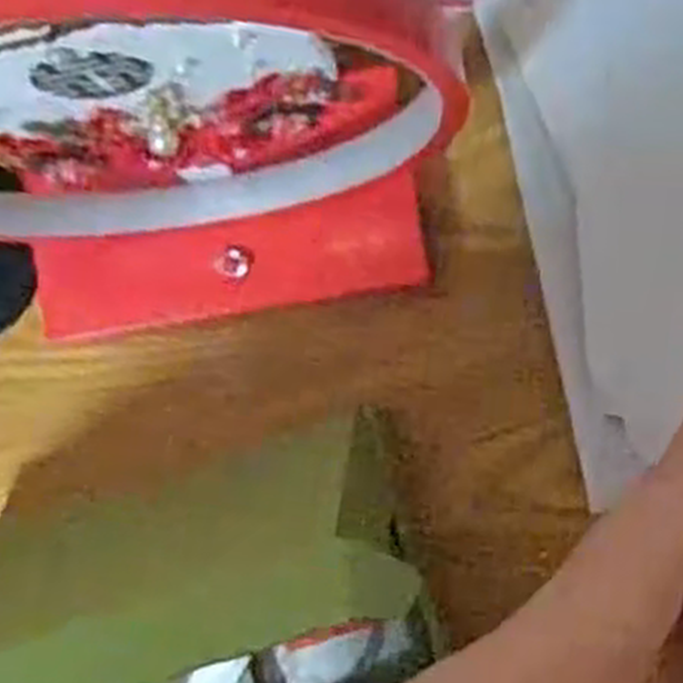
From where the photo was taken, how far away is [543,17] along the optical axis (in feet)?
1.682

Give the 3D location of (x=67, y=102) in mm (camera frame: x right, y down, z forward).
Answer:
(-97, -86, 442)

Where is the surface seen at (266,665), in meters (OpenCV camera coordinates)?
(-0.035, 0.151, 0.546)

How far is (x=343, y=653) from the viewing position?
21.46 inches

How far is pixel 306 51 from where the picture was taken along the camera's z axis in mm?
408

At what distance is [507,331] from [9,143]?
22.9 centimetres

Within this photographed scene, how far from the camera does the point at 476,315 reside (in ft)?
1.806

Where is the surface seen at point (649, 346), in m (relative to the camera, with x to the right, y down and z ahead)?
(0.134, 0.002, 0.500)

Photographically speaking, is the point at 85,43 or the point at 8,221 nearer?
the point at 85,43

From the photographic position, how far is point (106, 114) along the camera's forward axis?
1.488 ft

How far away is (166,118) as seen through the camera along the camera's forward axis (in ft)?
1.460

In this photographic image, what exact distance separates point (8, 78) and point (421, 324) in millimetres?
220

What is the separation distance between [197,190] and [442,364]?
5.40 inches

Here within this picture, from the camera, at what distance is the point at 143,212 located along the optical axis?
54.2 centimetres

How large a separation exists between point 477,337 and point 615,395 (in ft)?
0.273

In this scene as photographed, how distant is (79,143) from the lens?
1.541 feet

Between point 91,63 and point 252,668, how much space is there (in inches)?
11.23

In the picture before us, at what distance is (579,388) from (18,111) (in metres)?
0.246

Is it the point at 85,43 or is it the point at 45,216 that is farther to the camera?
the point at 45,216

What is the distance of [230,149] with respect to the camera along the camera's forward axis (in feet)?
1.618
